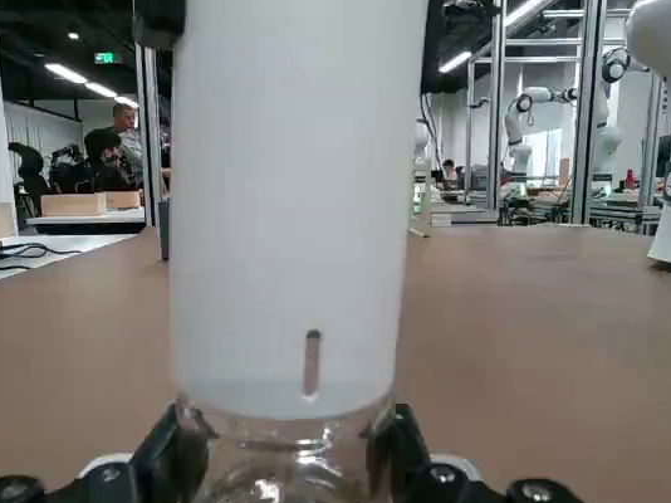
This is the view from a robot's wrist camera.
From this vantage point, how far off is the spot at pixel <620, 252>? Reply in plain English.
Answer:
The spot at pixel <620, 252> appears at a camera distance of 34.0 inches.
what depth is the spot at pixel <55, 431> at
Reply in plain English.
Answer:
The spot at pixel <55, 431> has a depth from the camera of 9.8 inches.
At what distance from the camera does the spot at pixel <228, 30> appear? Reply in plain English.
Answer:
The spot at pixel <228, 30> has a depth from the camera of 3.9 inches.
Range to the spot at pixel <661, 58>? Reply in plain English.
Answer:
From the viewpoint of this photo, the spot at pixel <661, 58> is 26.7 inches away.
